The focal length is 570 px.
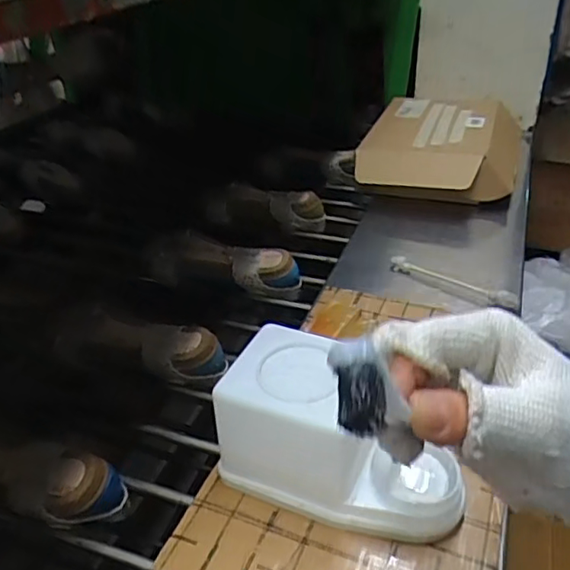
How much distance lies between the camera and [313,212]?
0.943 m

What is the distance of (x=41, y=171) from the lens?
1129 millimetres

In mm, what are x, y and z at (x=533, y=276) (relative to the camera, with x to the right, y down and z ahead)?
(597, -19, 1377)

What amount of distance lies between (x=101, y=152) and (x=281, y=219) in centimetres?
53.6

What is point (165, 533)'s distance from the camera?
0.787 m

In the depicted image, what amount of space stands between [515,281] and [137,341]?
0.486 metres

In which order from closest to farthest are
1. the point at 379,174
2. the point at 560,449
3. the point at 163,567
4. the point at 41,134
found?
the point at 560,449 → the point at 163,567 → the point at 379,174 → the point at 41,134

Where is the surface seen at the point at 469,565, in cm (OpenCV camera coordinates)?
(13.3, 20.3, 41.5)

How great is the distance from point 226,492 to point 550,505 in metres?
0.286

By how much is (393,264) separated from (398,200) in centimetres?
21.8

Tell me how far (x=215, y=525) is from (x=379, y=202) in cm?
68.5

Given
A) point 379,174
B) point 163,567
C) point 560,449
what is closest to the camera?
point 560,449

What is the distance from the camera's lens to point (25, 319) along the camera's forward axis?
38.09 inches

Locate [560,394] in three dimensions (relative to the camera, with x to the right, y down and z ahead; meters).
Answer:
(0.109, 0.043, 0.226)

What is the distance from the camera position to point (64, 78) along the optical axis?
1420 millimetres

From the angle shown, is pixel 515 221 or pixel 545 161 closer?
pixel 515 221

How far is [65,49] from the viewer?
4.368 ft

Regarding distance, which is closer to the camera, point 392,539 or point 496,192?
point 392,539

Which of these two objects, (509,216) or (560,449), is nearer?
(560,449)

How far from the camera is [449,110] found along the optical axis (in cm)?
108.7

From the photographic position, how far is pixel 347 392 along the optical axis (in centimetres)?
15.0

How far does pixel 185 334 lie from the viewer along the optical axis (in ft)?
2.151

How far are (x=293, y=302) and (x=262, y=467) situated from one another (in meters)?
0.363
